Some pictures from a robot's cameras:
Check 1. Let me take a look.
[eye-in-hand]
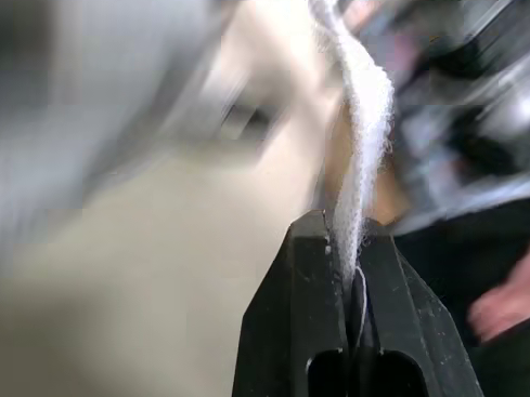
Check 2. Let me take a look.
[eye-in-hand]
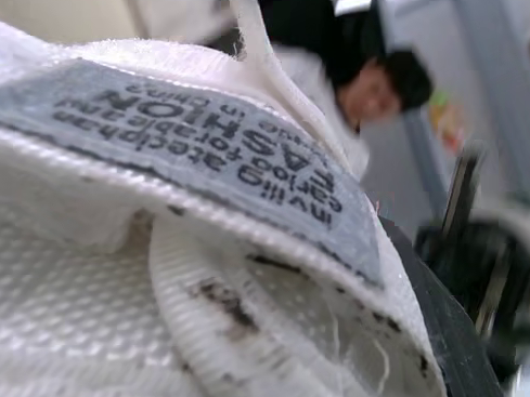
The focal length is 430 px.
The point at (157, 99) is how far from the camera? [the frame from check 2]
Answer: Roughly 5.8 centimetres.
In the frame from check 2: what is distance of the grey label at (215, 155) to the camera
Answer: It's roughly 5.4 centimetres from the lens.
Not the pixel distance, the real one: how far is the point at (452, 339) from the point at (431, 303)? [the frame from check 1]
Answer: About 0.7 centimetres, straight-line.
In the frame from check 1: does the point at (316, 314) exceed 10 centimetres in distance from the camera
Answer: No.
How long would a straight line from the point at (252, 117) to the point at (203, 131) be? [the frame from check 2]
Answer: 0.8 centimetres or so.
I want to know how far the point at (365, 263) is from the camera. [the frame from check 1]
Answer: It's about 6.9 centimetres away.
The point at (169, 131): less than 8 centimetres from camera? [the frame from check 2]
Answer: Yes.
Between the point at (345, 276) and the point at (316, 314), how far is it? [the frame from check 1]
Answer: Close to 1.1 centimetres.
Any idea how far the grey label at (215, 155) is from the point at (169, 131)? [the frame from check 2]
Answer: My estimate is 0.7 centimetres.
